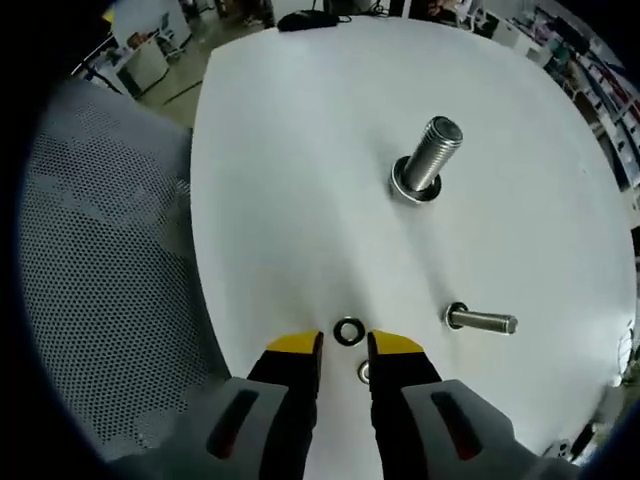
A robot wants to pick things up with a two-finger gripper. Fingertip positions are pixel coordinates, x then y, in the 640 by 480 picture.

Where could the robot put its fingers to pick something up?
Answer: [[394, 143], [458, 181]]

